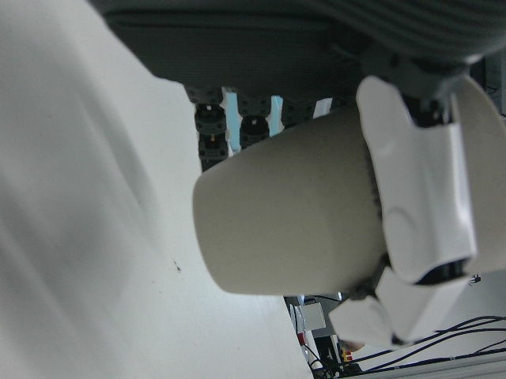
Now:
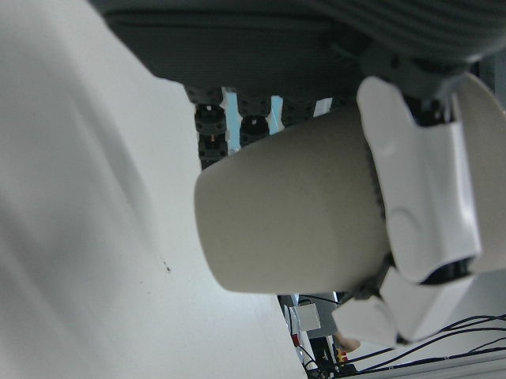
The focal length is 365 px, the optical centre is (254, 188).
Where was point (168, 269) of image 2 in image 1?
[179, 269]
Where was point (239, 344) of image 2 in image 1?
[246, 343]
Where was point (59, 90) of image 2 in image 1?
[74, 93]
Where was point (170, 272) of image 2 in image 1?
[180, 272]
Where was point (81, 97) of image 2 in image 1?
[94, 100]
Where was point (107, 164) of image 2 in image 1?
[120, 166]
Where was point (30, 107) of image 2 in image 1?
[47, 111]
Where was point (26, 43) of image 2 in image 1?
[42, 48]
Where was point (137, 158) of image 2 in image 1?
[148, 159]
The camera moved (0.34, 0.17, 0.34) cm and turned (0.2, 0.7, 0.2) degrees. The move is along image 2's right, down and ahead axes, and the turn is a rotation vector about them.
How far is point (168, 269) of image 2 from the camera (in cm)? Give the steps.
Same point in image 1: (179, 269)
Lens distortion: small
Without the rotation = (179, 269) rotated by (-0.2, -0.7, -0.2) degrees = (175, 271)
Disparity in x = 175 − 168 = 7 px, too small to triangulate
Depth by eye ≈ 27.4 cm
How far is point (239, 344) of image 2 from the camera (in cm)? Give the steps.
Same point in image 1: (246, 343)
Lens distortion: small
Without the rotation = (246, 343) rotated by (-0.2, -0.7, -0.2) degrees = (242, 345)
Disparity in x = 242 − 239 = 3 px, too small to triangulate
Depth by eye ≈ 38.9 cm
